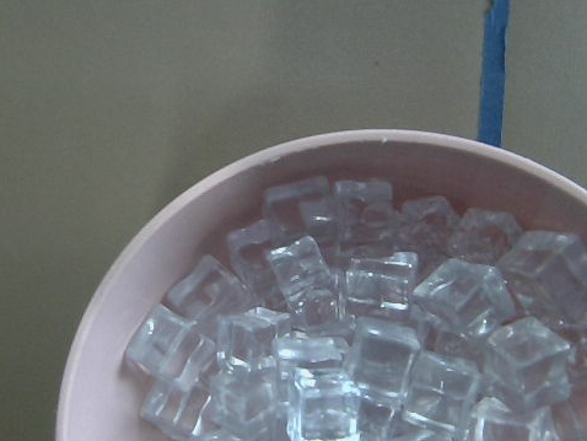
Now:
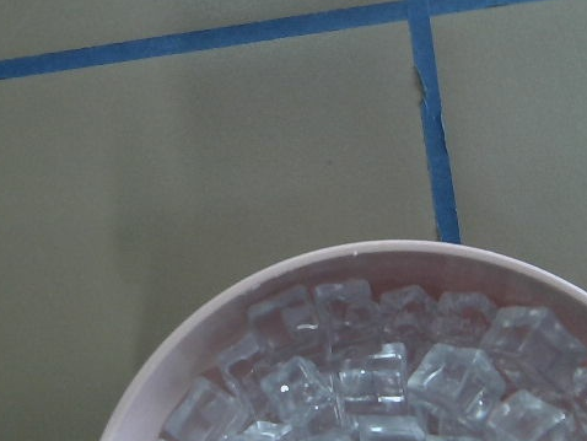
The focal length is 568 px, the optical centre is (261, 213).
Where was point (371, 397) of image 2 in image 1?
[374, 301]
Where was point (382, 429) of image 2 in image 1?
[379, 332]
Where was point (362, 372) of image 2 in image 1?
[370, 275]
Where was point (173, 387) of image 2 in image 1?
[179, 255]
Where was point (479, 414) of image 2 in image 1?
[481, 331]
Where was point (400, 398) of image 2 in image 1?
[404, 306]
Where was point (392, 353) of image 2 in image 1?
[403, 261]
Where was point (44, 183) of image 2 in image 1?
[81, 42]
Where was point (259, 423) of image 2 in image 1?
[259, 309]
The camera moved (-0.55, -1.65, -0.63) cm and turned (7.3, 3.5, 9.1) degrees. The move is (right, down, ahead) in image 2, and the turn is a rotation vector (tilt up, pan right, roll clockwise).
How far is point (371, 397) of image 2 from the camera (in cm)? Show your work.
Match in image 1: (374, 301)
Lens distortion: small
With the camera's turn undone = (374, 301) rotated by (-7.3, -3.5, -9.1) degrees = (359, 359)
Shift in y = 359 − 397 = -38 px
Pixels from centre = 359 − 213 = 146 px
Depth = (focal length × move down − pixels from centre × move ahead) ÷ shift = (568 × (-1.65) − 146 × (-0.63)) ÷ (-38) = (-937.2 − (-91.98)) ÷ (-38) = -845.22 ÷ (-38) = 22.2 cm
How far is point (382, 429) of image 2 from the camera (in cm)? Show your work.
Match in image 1: (379, 332)
Lens distortion: small
With the camera's turn undone = (379, 332) rotated by (-7.3, -3.5, -9.1) degrees = (370, 390)
Shift in y = 390 − 429 = -39 px
Pixels from centre = 390 − 213 = 177 px
Depth = (focal length × move down − pixels from centre × move ahead) ÷ shift = (568 × (-1.65) − 177 × (-0.63)) ÷ (-39) = (-937.2 − (-111.51)) ÷ (-39) = -825.69 ÷ (-39) = 21.2 cm
